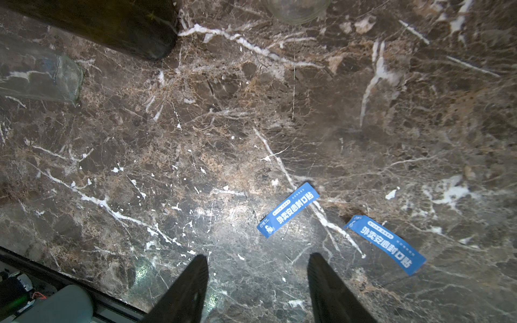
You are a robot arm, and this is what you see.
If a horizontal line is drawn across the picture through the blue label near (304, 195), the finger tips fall below it.
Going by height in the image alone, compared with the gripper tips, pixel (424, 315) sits lower.
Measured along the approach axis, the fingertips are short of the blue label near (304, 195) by 97 millimetres.
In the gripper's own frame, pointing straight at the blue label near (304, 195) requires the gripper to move down.
